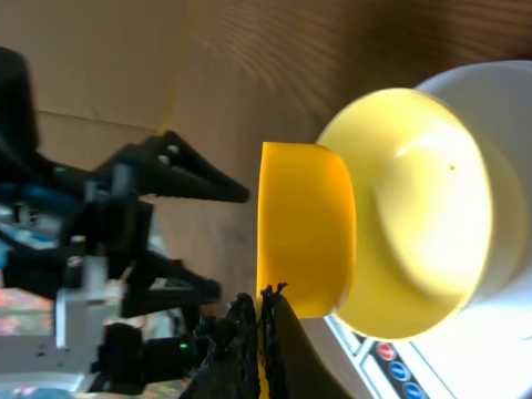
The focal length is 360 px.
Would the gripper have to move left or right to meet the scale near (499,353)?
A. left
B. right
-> B. right
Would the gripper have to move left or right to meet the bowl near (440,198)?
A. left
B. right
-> B. right
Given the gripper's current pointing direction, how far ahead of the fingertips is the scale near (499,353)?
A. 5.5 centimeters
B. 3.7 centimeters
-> A. 5.5 centimeters
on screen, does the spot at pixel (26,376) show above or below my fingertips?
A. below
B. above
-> A. below
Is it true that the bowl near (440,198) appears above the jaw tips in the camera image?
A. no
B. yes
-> B. yes
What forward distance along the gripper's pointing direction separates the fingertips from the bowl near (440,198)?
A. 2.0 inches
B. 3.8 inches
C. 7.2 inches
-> B. 3.8 inches
